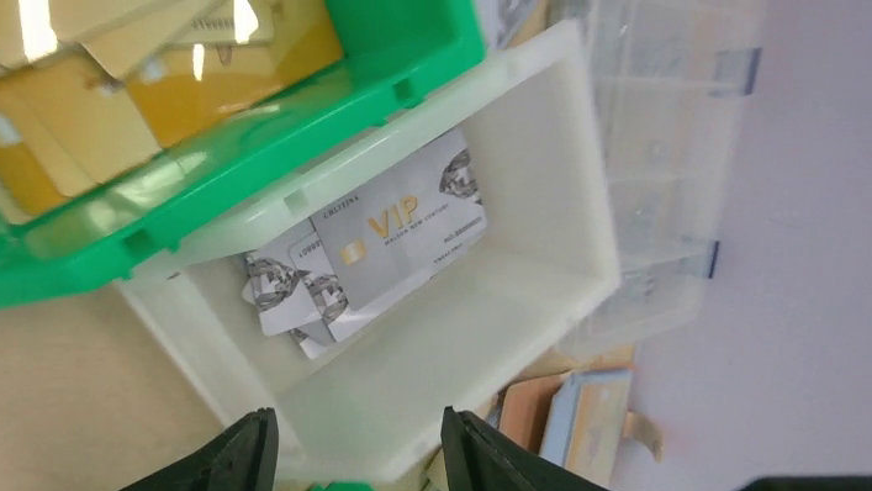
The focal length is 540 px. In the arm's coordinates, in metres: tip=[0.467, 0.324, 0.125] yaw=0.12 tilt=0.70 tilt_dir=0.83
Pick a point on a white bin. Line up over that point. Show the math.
White bin: pixel (360, 400)
Going straight down, the gripper lands at: (233, 289)
Offset right in the image ≈ 0.041 m
Offset up in the image ≈ -0.048 m
Image right, in the arm's axes = (cos(yaw), sin(yaw)) = (cos(0.12), sin(0.12)) = (0.993, 0.120)
Image up, in the arm's axes = (-sin(yaw), cos(yaw)) = (-0.120, 0.993)
Move = offset right * image right + offset up * image up = 0.041 * (0.993, 0.120) + (-0.048) * (-0.120, 0.993) = (0.046, -0.043) m
New position = tip + move = (0.467, 0.324) + (0.046, -0.043) = (0.513, 0.281) m
Distance to move = sqrt(0.046^2 + (-0.043)^2) = 0.063 m
Lined up before the move (within 0.02 m)? 0.063 >= 0.02, so no
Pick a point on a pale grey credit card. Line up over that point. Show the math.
Pale grey credit card: pixel (396, 222)
Going straight down, the gripper lands at: (233, 289)
Offset right in the image ≈ 0.075 m
Offset up in the image ≈ 0.021 m
Image right, in the arm's axes = (cos(yaw), sin(yaw)) = (cos(0.12), sin(0.12)) = (0.993, 0.120)
Image up, in the arm's axes = (-sin(yaw), cos(yaw)) = (-0.120, 0.993)
Move = offset right * image right + offset up * image up = 0.075 * (0.993, 0.120) + 0.021 * (-0.120, 0.993) = (0.072, 0.030) m
New position = tip + move = (0.467, 0.324) + (0.072, 0.030) = (0.539, 0.354) m
Distance to move = sqrt(0.072^2 + 0.030^2) = 0.078 m
Lined up before the move (within 0.02 m)? 0.078 >= 0.02, so no
